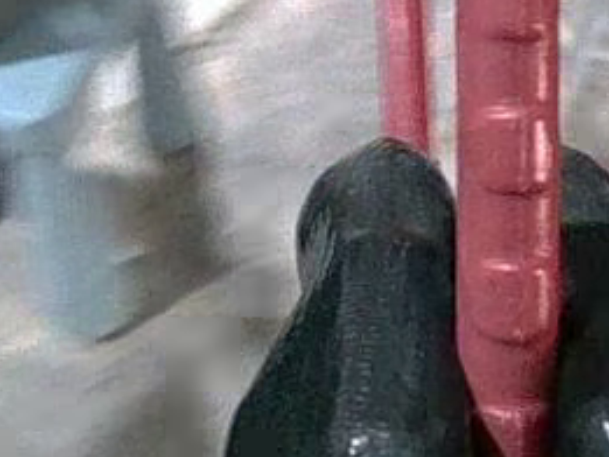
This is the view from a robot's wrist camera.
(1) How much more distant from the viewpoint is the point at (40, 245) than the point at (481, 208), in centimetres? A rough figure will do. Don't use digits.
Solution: Seventy-nine centimetres
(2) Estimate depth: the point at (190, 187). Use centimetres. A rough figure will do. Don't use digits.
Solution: One hundred two centimetres
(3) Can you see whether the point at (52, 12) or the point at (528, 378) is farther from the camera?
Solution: The point at (52, 12)
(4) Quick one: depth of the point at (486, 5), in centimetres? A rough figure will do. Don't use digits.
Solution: Six centimetres
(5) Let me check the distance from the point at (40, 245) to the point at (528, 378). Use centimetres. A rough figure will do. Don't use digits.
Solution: Eighty-three centimetres
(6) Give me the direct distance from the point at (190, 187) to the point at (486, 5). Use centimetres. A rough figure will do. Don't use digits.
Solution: Ninety-seven centimetres
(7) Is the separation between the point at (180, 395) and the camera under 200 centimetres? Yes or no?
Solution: Yes
